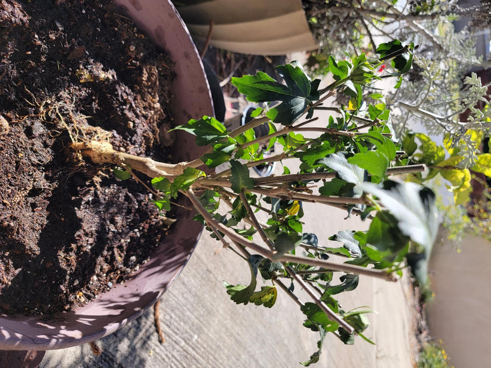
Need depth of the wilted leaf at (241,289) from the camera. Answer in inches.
about 18.7 inches
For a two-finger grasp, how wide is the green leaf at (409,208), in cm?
about 3.4 centimetres
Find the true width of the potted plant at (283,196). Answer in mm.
about 265 millimetres
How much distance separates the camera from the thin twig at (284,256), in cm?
about 36.4 centimetres
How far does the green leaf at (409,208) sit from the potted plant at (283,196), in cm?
about 16.9 centimetres
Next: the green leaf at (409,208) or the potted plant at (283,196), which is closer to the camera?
the green leaf
